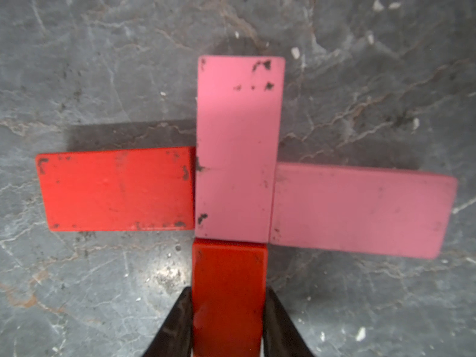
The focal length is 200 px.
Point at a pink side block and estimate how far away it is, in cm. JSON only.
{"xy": [358, 209], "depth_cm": 7.4}
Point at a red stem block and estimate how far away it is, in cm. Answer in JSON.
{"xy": [229, 282], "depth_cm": 7.7}
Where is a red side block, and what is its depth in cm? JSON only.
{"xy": [117, 189], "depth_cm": 7.9}
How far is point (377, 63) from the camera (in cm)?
7.7
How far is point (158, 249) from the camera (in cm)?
9.8
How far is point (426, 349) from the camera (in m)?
0.097
